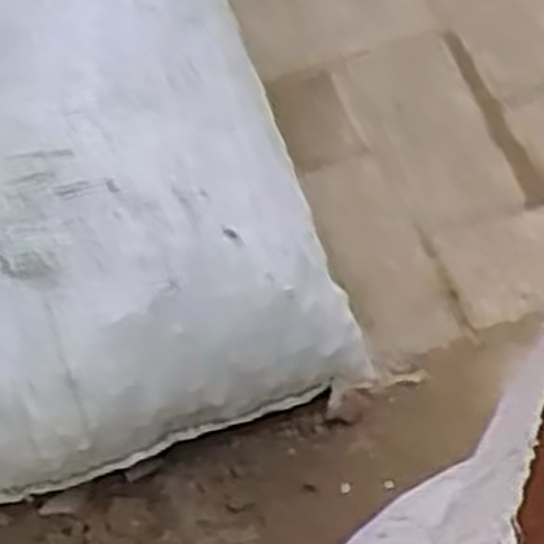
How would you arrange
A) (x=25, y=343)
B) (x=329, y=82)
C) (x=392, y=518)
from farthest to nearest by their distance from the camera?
(x=329, y=82), (x=25, y=343), (x=392, y=518)

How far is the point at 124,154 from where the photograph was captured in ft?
2.95

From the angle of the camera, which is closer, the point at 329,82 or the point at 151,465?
the point at 151,465

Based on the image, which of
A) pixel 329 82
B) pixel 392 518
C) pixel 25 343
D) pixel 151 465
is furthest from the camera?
pixel 329 82

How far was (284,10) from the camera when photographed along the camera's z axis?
45.40 inches

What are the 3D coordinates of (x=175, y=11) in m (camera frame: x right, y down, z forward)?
(-0.074, -0.203, 0.989)

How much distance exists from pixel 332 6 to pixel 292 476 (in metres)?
0.47

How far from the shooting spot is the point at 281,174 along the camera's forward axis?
930 millimetres

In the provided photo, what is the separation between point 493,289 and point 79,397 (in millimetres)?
357

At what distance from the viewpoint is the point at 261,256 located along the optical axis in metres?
0.87

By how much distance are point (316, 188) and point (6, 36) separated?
0.921ft

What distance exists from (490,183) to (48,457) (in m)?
0.45

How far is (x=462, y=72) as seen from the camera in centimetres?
109.7

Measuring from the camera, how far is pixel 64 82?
36.72 inches

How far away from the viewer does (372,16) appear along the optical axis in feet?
3.75

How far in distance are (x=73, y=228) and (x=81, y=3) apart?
20.5 cm

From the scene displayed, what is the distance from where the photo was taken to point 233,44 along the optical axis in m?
0.98

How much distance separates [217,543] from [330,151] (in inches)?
14.63

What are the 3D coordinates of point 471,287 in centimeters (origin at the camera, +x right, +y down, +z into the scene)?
(16.5, 1.2, 99.1)

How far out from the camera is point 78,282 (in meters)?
0.84

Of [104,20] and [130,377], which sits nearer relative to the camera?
[130,377]

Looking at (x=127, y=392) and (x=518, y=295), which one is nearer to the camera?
(x=127, y=392)

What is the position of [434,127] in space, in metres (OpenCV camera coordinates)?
(0.144, -0.127, 1.073)
